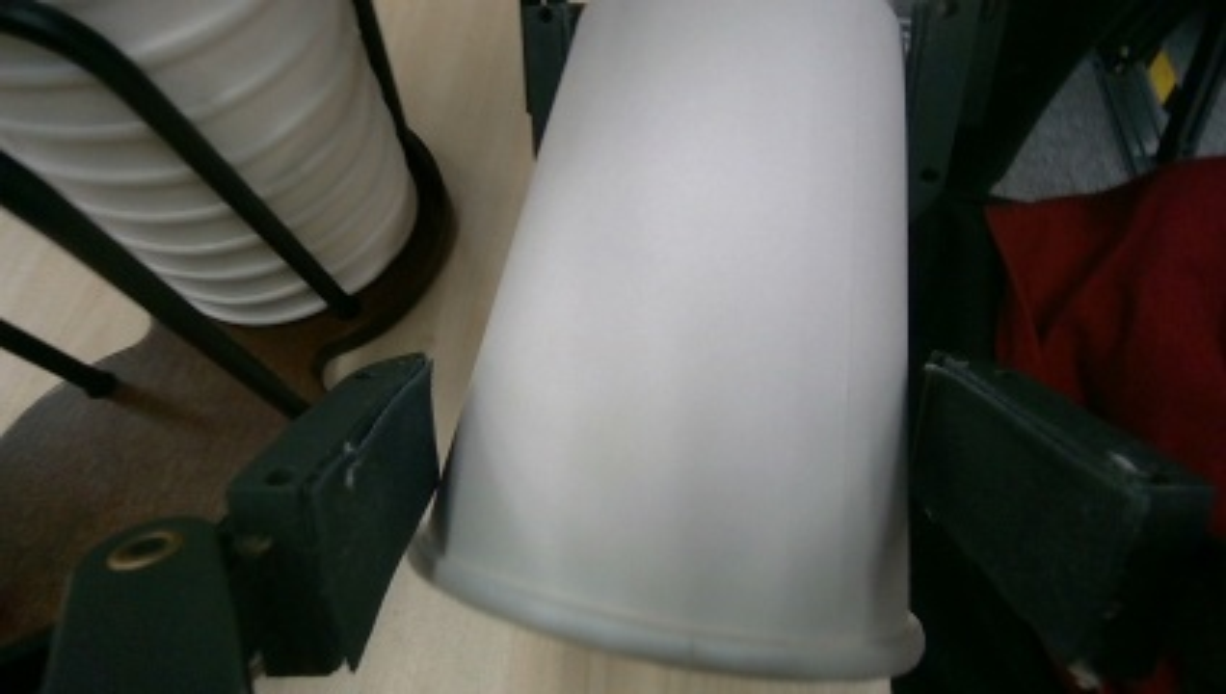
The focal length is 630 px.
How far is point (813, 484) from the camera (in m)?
0.070
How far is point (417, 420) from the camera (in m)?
0.091
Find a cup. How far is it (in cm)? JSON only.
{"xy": [695, 331], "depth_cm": 7.3}
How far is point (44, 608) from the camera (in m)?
0.163
